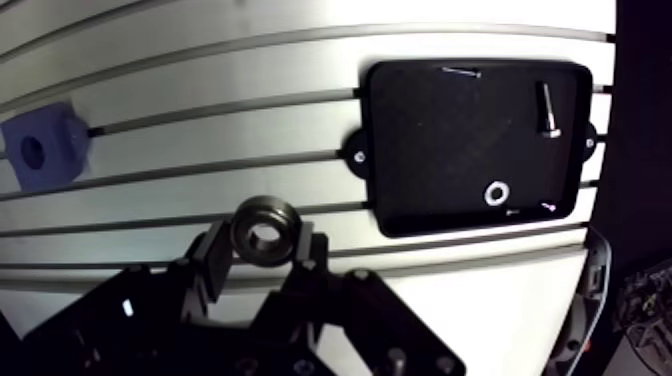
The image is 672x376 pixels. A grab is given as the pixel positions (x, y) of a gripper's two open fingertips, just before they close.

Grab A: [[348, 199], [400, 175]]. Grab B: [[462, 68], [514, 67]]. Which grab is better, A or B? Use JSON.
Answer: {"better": "A", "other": "too_narrow"}

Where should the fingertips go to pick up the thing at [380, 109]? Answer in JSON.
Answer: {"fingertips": [[488, 46], [488, 89]]}

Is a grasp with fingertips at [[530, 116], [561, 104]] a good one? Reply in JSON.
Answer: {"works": true}

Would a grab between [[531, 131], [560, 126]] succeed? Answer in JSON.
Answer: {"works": true}

